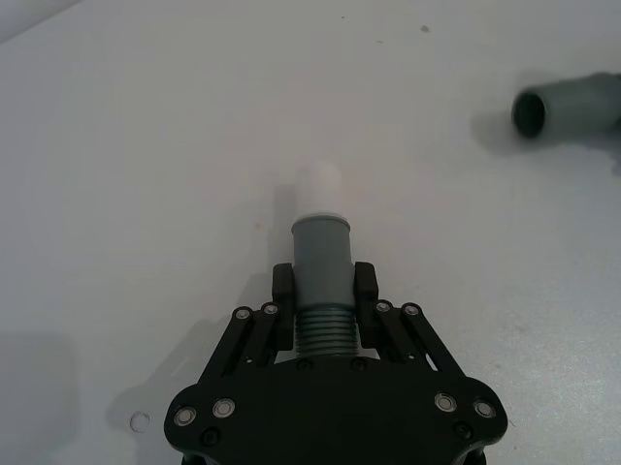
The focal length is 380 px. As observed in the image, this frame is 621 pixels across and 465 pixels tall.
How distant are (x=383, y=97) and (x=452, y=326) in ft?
0.44

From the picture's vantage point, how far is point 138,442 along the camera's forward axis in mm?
155

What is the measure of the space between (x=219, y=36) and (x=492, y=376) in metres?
0.24

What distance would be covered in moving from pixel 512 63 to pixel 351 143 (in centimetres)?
13.1

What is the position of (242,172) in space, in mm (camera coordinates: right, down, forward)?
(-35, -32, 200)

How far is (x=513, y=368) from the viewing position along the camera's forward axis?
166 millimetres

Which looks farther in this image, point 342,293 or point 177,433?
point 342,293

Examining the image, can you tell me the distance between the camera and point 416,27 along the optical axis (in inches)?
9.85

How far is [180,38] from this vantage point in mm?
233

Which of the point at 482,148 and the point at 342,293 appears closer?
the point at 342,293

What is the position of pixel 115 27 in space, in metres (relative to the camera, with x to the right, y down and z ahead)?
(-0.119, -0.128, 0.233)

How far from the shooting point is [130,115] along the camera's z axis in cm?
21.3

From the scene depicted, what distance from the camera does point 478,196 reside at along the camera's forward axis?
200mm

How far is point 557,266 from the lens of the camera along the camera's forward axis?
18.9 cm

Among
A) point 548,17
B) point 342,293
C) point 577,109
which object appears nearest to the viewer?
point 342,293

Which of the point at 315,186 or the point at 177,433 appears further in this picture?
the point at 315,186

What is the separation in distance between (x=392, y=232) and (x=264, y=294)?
69 millimetres

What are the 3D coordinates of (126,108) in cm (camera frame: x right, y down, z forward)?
(-10.4, -7.2, 21.5)

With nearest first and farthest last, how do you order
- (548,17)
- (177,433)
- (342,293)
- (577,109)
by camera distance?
(177,433) → (342,293) → (577,109) → (548,17)

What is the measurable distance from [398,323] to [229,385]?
0.06 meters

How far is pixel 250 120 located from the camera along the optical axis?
0.21 m

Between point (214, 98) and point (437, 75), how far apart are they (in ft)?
0.44

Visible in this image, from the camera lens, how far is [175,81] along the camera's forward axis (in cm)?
21.9
